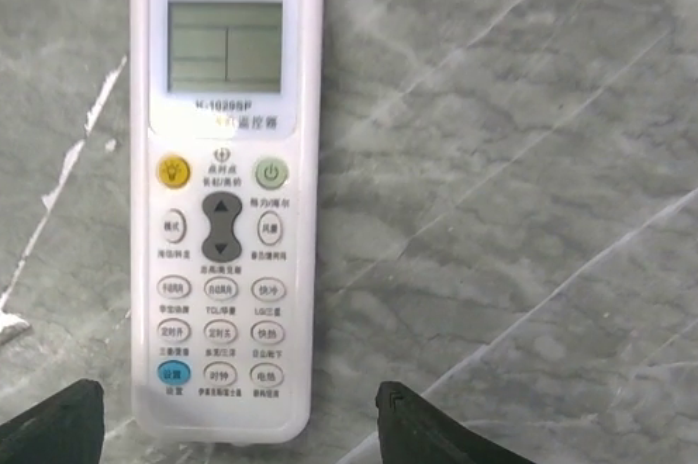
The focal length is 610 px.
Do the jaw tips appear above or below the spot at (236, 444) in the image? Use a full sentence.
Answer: The jaw tips appear above the spot at (236, 444) in the image.
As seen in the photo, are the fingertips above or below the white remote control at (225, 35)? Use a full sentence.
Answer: The fingertips appear below the white remote control at (225, 35) in the photo.
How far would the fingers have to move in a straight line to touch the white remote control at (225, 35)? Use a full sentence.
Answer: Right now, the white remote control at (225, 35) is 8.9 centimeters from the gripper tips.
